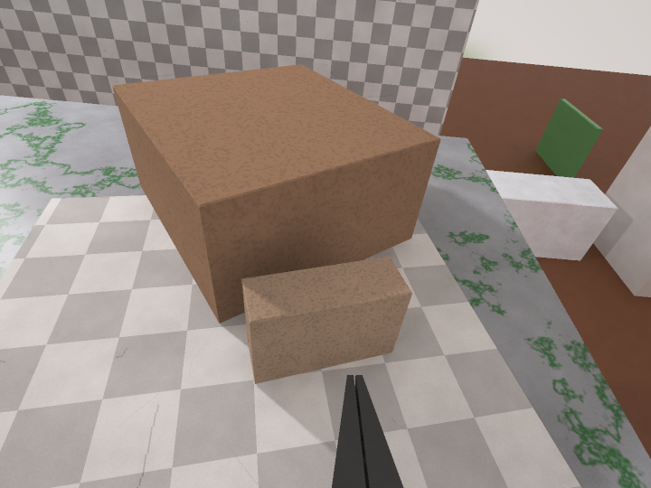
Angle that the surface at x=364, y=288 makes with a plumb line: 90°
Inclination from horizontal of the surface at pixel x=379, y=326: 90°
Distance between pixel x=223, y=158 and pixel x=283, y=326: 106 millimetres
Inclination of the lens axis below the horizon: 41°
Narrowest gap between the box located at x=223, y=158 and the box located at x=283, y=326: 22 millimetres
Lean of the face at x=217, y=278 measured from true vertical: 0°
